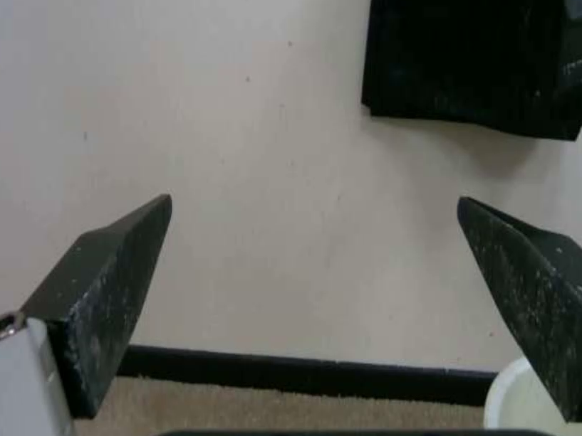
The distance between the lens and the wall at (315, 235) is 57cm.
The distance between the lens and pixel (195, 17) is 48cm.
The distance between the lens and pixel (291, 402) is 63cm.
